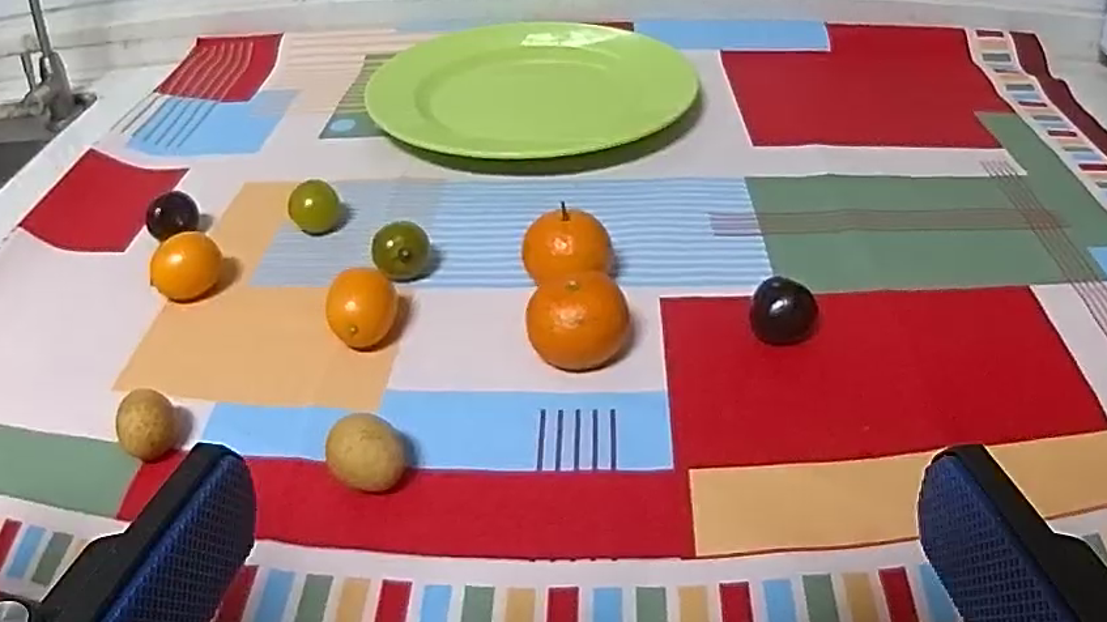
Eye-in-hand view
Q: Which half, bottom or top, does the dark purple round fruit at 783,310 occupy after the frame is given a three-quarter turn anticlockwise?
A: bottom
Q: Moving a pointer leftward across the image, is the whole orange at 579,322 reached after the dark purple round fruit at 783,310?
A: yes
